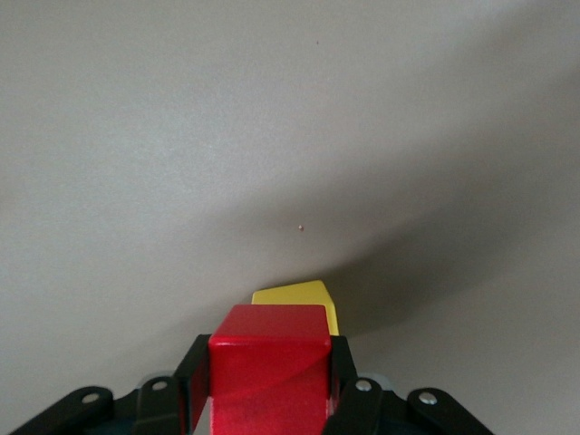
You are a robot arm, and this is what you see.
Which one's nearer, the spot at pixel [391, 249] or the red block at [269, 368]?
The nearer one is the red block at [269, 368].
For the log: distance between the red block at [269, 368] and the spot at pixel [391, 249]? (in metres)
Roughly 0.144 meters in a straight line.
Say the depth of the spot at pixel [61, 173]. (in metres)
That's 0.230 meters.
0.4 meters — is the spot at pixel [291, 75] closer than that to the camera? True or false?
True
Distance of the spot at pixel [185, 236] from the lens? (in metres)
About 0.241 meters from the camera.
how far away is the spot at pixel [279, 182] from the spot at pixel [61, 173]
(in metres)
Approximately 0.145 meters.
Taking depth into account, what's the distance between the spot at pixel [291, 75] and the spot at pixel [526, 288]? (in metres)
I'd say 0.234 meters.
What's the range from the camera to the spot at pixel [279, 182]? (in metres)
Approximately 0.241 meters.
